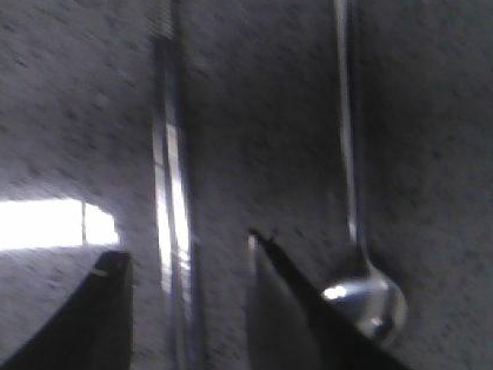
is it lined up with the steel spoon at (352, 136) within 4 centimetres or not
Nope.
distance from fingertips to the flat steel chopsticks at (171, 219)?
9.6 centimetres.
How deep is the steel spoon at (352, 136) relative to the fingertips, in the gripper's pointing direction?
10.3 centimetres.
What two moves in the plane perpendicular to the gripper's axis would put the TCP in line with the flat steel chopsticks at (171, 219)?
0.7 centimetres to the left, 3.3 centimetres down.
